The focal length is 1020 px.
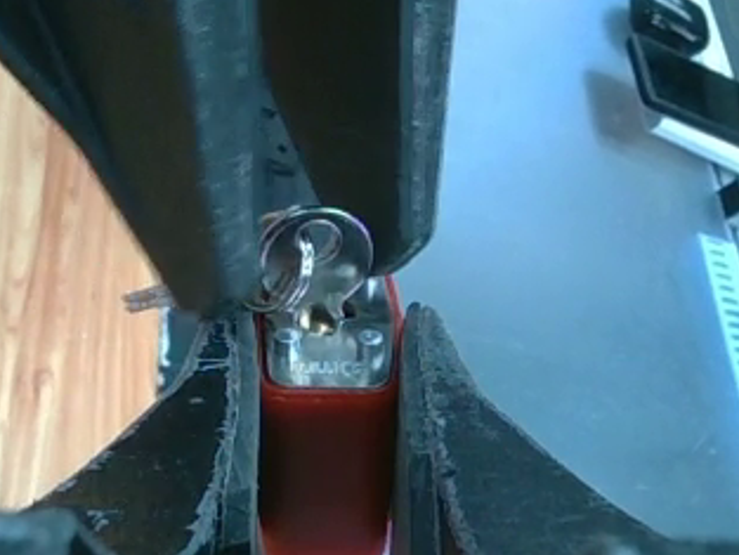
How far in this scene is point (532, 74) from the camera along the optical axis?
2.659 feet

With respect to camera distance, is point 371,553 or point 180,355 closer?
point 371,553

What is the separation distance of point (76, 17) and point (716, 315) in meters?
0.76

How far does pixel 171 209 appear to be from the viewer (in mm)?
115

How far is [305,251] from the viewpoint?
125 mm

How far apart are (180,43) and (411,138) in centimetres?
3.3

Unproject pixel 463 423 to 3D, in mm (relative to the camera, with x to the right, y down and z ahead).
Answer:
(9, 14, 99)

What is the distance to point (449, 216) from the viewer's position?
67.8cm

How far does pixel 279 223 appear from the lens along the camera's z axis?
0.414 feet

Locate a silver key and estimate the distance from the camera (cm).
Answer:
[315, 263], 12.6 cm

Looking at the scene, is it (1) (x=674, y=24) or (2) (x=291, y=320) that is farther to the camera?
(1) (x=674, y=24)

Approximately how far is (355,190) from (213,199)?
2.7 cm

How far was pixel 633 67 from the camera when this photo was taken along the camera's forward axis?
0.91m

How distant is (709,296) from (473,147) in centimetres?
23.7

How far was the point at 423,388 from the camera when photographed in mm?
107

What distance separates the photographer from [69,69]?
12.3 centimetres

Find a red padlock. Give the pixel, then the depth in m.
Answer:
(329, 435), 0.121 m

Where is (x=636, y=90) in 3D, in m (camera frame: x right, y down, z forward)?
(0.234, -0.165, 0.892)
